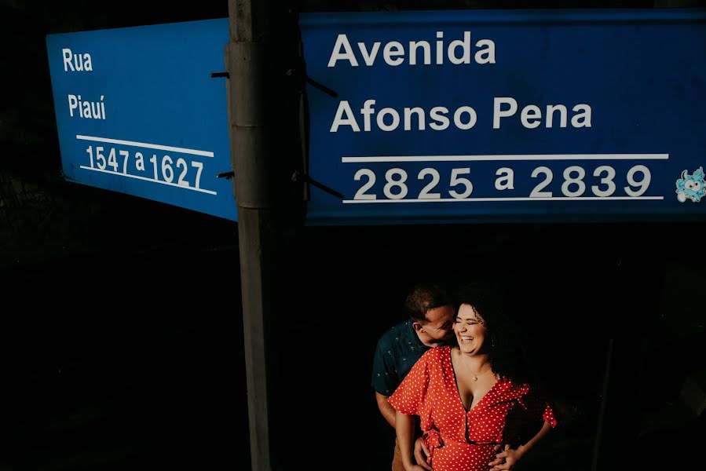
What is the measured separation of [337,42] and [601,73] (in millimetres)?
728

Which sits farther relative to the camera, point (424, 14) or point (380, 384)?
point (380, 384)

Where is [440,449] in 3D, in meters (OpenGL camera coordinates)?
(0.36, -0.88, -3.00)

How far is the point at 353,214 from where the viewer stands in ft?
6.88

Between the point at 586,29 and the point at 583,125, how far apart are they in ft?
0.85

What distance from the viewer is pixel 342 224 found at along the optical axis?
83.9 inches

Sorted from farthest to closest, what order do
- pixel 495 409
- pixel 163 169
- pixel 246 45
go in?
pixel 495 409, pixel 163 169, pixel 246 45

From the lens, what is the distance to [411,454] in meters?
3.14

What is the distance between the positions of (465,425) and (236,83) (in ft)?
5.67

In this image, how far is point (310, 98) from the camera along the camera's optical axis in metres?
2.00

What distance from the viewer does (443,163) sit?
2.07 m

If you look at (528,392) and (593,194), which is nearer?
(593,194)

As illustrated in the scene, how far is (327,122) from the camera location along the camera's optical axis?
6.61 feet

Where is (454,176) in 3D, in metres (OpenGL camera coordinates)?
(0.29, 0.17, -2.07)

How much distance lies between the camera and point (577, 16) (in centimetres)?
195

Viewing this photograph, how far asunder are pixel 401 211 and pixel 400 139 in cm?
21

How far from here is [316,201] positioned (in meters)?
2.07

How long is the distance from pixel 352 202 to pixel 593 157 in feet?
2.29

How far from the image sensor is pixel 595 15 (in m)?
1.96

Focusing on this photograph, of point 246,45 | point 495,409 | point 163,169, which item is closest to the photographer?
point 246,45

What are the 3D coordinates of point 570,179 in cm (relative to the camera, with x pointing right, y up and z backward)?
(62, 16, -209)

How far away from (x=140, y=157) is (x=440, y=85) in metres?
1.02
